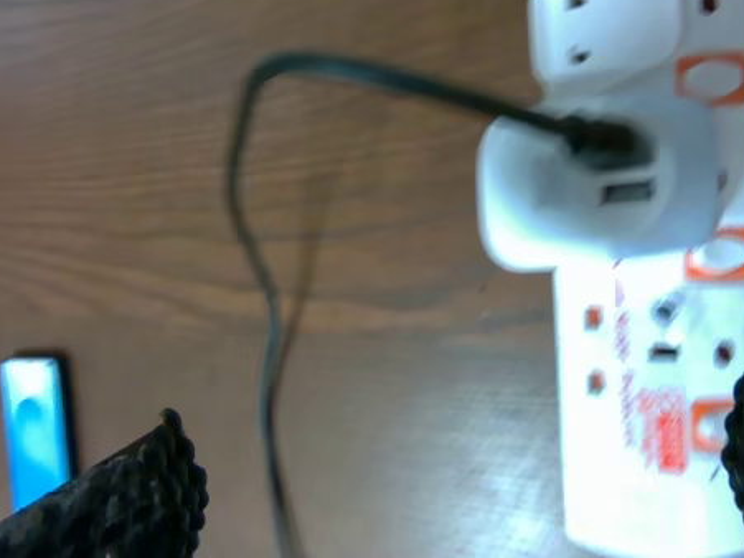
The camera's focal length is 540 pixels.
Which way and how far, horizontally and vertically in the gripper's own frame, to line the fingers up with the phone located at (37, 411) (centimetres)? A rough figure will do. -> 28 cm to the left, 18 cm down
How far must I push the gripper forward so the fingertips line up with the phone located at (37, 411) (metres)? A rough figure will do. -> 0.22 m
